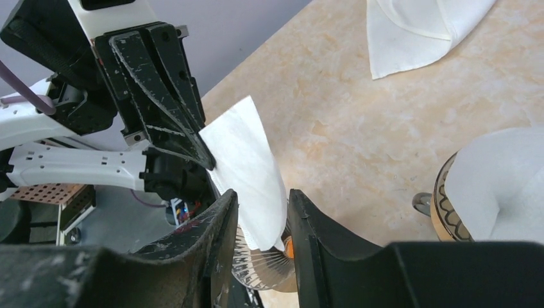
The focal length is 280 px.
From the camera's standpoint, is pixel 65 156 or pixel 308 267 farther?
pixel 65 156

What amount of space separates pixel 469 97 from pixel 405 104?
0.089m

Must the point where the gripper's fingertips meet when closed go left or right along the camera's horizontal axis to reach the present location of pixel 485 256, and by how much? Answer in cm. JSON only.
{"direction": "right", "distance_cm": 3.0}

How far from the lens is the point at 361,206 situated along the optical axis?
0.435 meters

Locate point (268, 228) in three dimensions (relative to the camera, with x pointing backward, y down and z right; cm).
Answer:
(-21.3, 5.6, -0.3)

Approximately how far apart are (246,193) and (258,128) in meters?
0.066

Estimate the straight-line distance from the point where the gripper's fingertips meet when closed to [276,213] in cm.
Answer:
5.0

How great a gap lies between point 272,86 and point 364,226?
0.369m

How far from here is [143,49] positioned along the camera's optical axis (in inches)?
8.39

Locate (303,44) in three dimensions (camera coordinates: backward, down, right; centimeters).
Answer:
(-64.1, -25.8, 7.2)

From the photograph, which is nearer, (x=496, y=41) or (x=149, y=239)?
(x=496, y=41)

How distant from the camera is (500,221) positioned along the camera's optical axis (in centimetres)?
24.6

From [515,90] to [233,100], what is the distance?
536 mm

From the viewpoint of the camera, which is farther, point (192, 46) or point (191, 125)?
point (192, 46)

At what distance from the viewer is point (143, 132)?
0.259m

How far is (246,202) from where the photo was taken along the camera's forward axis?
0.217 metres

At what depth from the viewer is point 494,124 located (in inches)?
15.13

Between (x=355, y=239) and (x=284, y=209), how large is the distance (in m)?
0.106

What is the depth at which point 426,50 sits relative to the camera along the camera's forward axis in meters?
0.477

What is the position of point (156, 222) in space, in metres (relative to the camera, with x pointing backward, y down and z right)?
(-0.653, 0.157, -0.273)

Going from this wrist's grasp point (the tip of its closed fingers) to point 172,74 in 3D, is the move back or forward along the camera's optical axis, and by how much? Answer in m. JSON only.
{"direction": "forward", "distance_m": 0.075}

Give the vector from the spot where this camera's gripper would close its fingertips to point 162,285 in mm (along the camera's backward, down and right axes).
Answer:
(100, 2, -15)

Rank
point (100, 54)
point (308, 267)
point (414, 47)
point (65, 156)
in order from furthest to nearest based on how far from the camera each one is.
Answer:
point (414, 47) > point (65, 156) > point (100, 54) > point (308, 267)

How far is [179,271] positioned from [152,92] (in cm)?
19.3

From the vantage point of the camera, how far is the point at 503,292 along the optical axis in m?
0.031

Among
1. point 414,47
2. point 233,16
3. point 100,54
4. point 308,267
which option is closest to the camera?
point 308,267

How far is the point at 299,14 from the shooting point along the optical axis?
691 millimetres
